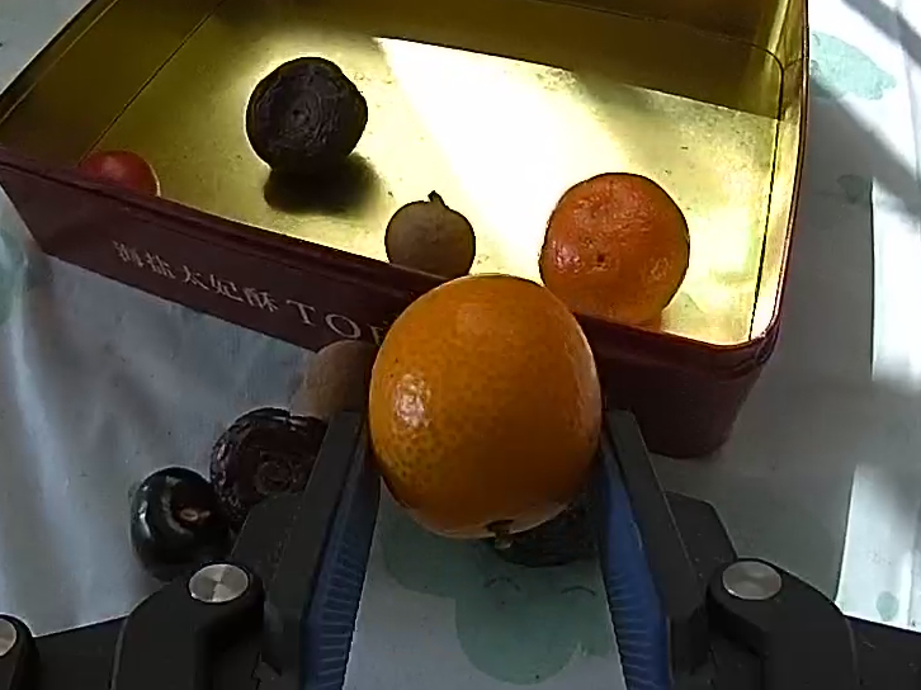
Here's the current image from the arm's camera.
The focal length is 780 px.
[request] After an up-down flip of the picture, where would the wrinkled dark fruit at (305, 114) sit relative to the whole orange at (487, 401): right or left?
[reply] left
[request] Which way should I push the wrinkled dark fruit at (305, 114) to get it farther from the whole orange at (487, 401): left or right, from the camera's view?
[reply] left
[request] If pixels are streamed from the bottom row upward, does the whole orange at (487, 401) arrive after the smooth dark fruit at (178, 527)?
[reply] yes
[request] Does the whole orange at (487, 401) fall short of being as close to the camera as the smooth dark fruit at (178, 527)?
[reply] no
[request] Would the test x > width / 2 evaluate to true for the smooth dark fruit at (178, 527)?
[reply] no
